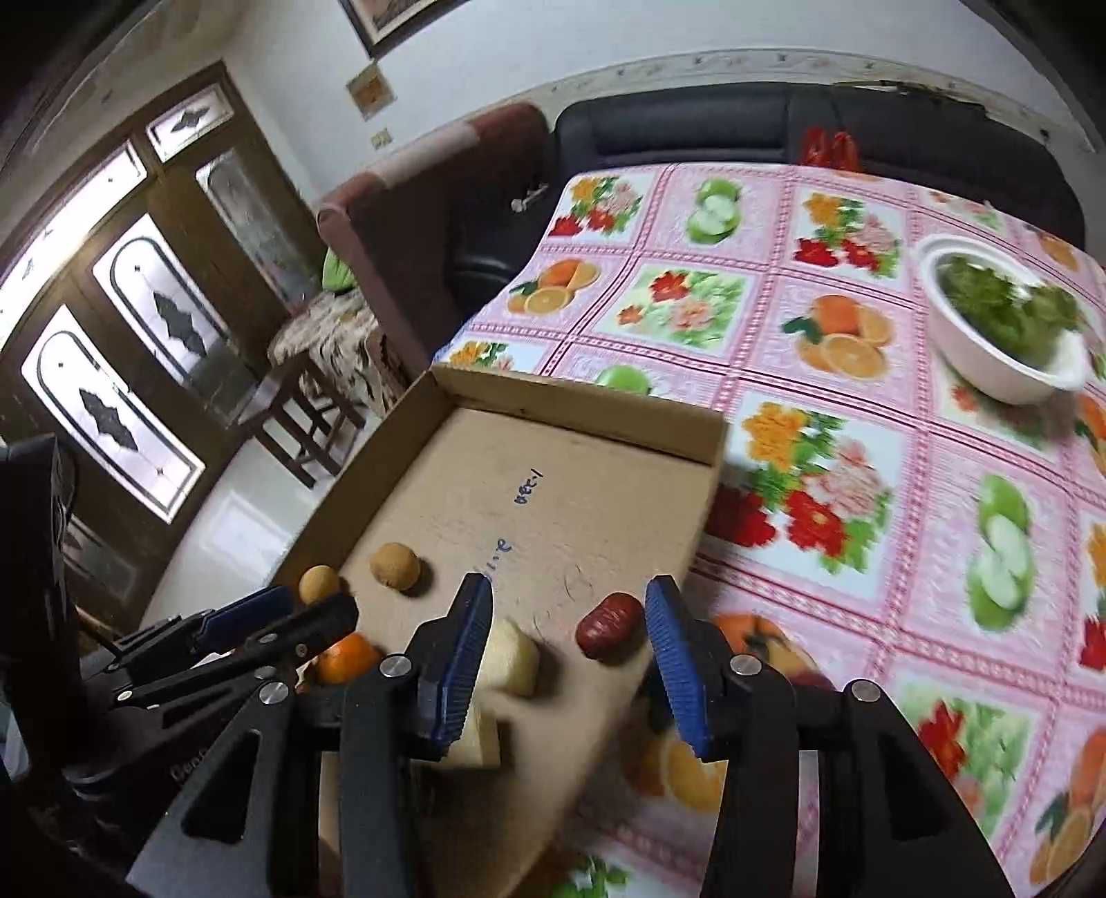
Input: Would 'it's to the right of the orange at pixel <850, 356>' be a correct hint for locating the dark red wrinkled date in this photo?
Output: no
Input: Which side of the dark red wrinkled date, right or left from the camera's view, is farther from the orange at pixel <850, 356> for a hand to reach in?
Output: left
